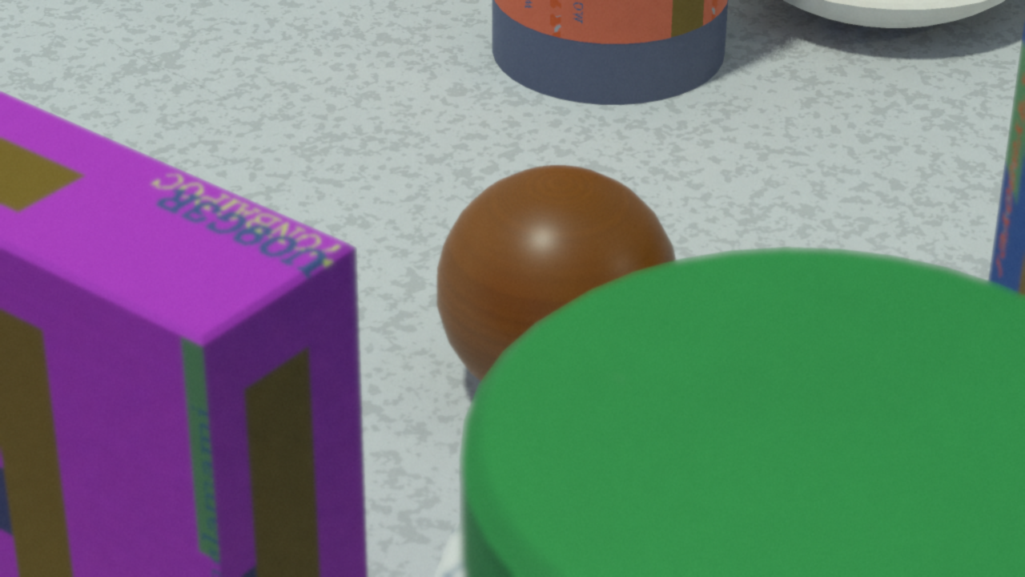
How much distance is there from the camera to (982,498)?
0.198 meters

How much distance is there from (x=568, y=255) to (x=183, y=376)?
11.6cm

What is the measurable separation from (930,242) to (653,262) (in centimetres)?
8.9

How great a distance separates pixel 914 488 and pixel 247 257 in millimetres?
126

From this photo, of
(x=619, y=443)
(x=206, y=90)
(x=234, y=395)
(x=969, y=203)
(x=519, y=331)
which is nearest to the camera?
(x=619, y=443)

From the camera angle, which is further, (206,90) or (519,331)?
(206,90)

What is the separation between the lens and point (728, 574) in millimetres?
189

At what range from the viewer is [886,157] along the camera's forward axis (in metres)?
0.498

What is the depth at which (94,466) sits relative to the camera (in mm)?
315

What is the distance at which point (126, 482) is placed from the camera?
1.023 feet

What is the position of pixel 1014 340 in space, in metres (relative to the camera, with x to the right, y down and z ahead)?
(0.046, 0.005, 0.217)

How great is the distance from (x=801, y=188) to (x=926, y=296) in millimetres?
266

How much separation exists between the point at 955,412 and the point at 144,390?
12.5 cm

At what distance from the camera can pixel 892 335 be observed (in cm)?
21.8

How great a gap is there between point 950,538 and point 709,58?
13.29 inches

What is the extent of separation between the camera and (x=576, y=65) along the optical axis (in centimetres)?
51.3

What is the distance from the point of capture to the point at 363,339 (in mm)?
441

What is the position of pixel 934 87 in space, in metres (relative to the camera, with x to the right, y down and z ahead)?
(0.093, -0.044, 0.524)

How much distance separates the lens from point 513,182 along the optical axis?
40.9cm

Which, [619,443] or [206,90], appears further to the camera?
[206,90]

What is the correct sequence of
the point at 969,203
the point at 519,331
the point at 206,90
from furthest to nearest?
the point at 206,90
the point at 969,203
the point at 519,331

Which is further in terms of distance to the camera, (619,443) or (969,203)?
(969,203)

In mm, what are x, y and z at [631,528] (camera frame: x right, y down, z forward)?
(10, 20, 194)
